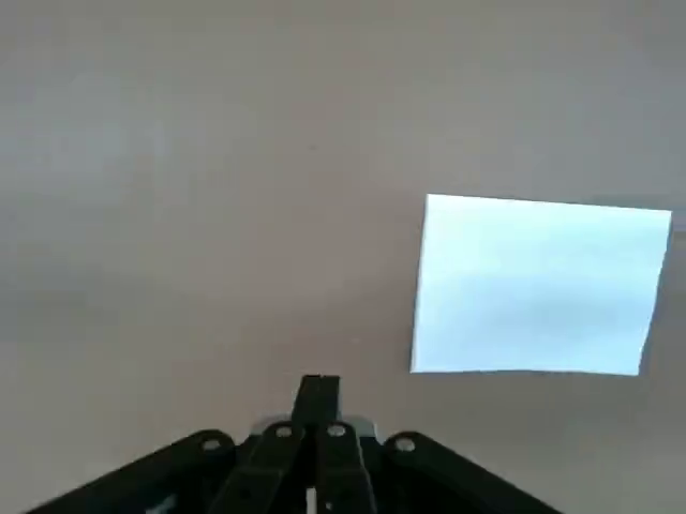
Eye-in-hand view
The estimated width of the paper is 20.6 centimeters.
